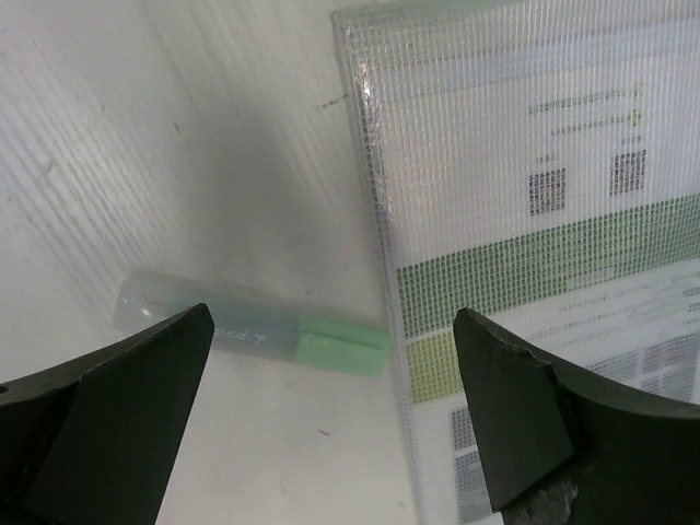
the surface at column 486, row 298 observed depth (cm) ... 21.8
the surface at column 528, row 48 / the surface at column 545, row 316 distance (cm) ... 13.3
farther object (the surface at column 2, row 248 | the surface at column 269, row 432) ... surface at column 269, row 432
